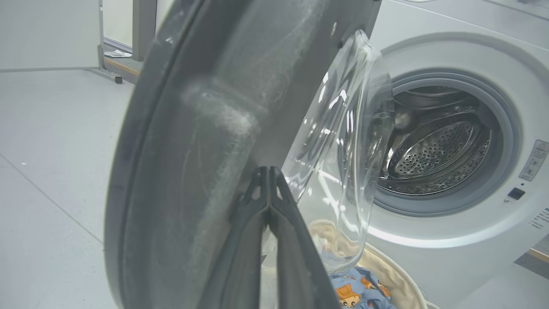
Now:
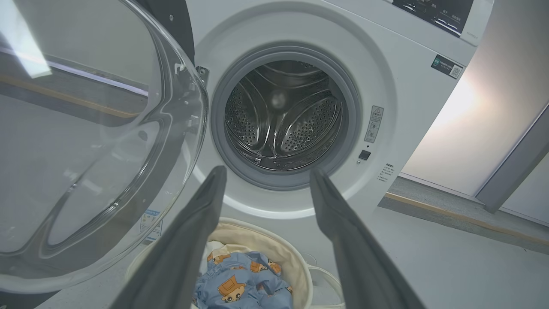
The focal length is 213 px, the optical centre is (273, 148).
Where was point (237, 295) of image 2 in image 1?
[352, 303]
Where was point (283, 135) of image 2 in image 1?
[400, 157]
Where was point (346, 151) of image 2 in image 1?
[493, 186]
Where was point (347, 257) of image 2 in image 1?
on the gripper
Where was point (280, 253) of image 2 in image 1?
[392, 278]
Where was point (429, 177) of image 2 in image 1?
out of view
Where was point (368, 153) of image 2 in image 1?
[521, 192]
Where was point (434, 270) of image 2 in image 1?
out of view
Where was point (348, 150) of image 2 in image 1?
[495, 185]
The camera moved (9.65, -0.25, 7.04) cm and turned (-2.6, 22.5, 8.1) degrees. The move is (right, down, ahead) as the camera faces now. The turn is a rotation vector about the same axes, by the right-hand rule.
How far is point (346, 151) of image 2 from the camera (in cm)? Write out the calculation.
In image 1: (493, 186)
Lens distortion: too large to triangulate
Depth by eye ≈ 50.3 cm
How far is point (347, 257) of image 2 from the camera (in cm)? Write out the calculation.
In image 1: it moves with the camera, so can't triangulate
Depth by eye ≈ 6.8 cm
